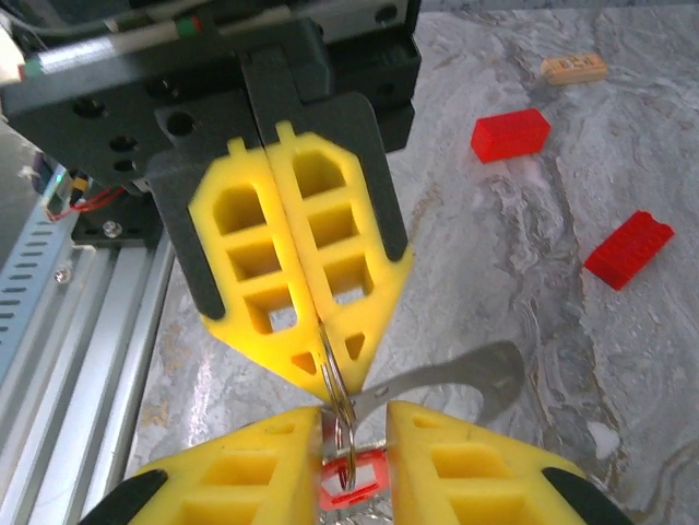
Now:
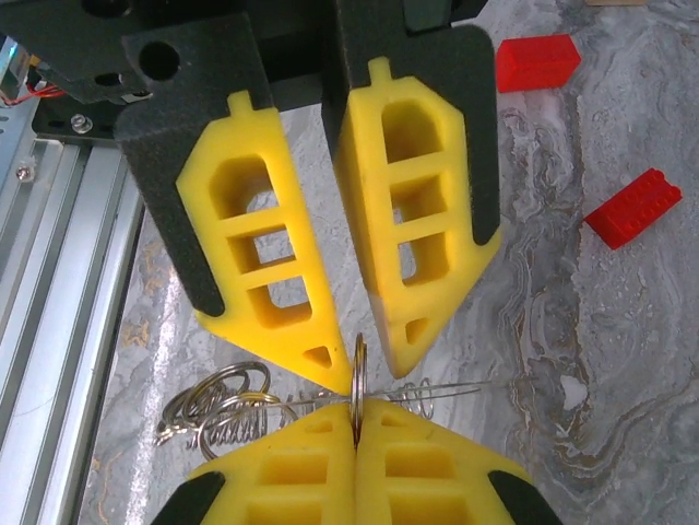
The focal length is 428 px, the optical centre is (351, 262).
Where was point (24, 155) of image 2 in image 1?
[63, 260]
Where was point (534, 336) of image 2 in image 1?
[551, 383]
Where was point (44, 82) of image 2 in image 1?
[83, 200]
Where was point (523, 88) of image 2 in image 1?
[503, 156]
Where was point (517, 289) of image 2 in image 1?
[526, 338]
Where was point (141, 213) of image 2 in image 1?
[162, 301]
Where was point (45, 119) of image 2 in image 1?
[82, 229]
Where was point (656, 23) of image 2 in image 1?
[617, 91]
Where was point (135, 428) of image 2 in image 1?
hidden
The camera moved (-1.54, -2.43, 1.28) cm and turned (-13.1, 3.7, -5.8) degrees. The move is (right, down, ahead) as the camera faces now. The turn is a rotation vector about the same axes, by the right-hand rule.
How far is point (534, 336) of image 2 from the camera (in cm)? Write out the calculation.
In image 1: (551, 383)
Lens distortion: small
With the camera's turn undone = (551, 383) rotated by (13.1, -3.7, 5.8) degrees = (503, 297)
Parallax in y = 297 - 336 = -39 px
Pixels from centre = 297 - 262 = 35 px
Depth = (focal length * move down - pixels from centre * move ahead) / parallax = (428 * (-2.43) - 35 * 1.28) / (-39) = (-1040.04 - 44.8) / (-39) = -1084.84 / (-39) = 27.8 cm
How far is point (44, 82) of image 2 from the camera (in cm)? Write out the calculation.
In image 1: (83, 200)
Lens distortion: small
With the camera's turn undone = (83, 200) rotated by (13.1, -3.7, 5.8) degrees = (35, 57)
Parallax in y = 57 - 82 = -25 px
Pixels from centre = 57 - 262 = -205 px
Depth = (focal length * move down - pixels from centre * move ahead) / parallax = (428 * (-2.43) - (-205) * 1.28) / (-25) = (-1040.04 - (-262.4)) / (-25) = -777.64 / (-25) = 31.1 cm
